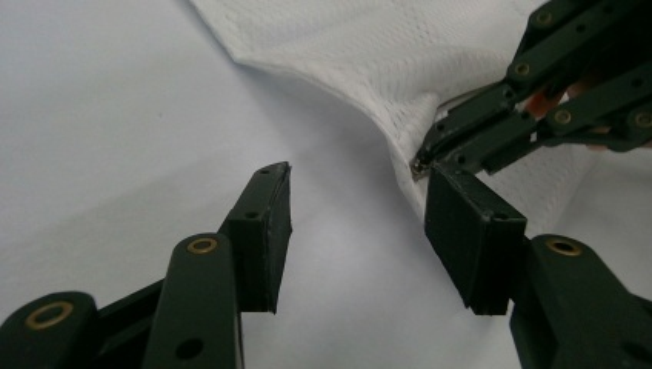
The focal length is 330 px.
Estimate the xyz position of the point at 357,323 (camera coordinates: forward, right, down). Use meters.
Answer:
(0.139, 0.013, 0.058)

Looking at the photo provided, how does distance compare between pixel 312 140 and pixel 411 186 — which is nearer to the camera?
pixel 411 186

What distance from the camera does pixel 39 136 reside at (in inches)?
5.02

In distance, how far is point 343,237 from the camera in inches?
6.03

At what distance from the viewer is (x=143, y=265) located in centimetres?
12.1

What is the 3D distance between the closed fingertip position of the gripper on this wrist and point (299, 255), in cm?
4.7

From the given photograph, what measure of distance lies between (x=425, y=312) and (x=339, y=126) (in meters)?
0.101

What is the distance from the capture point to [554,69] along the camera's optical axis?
0.423 feet

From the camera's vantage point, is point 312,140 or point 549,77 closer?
point 549,77

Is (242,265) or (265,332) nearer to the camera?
(242,265)

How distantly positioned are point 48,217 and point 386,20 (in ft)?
0.705

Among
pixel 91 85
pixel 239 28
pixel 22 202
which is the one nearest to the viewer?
pixel 22 202

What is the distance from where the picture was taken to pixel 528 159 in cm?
21.5

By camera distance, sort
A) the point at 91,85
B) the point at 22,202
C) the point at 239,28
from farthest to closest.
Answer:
1. the point at 239,28
2. the point at 91,85
3. the point at 22,202

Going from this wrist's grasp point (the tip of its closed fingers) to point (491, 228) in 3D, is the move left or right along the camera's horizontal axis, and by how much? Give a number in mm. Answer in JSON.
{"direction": "right", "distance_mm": 25}

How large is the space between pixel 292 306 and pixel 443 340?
2.83 inches

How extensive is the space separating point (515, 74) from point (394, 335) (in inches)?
4.63

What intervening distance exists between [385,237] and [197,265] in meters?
0.109

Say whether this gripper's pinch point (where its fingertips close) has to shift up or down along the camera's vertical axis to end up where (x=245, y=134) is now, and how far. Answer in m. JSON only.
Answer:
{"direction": "up", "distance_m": 0.026}

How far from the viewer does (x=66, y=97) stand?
137mm

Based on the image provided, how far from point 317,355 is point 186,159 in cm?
9.7

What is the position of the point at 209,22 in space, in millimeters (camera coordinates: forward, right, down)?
(171, -60, -84)

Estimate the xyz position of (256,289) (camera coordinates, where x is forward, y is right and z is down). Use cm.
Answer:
(7.8, -1.6, 2.4)

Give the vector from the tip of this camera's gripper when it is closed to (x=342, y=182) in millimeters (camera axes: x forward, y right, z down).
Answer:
(53, -2, -3)

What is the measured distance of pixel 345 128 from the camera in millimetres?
179

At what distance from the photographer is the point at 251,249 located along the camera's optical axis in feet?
0.246

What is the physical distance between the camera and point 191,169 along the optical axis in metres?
0.142
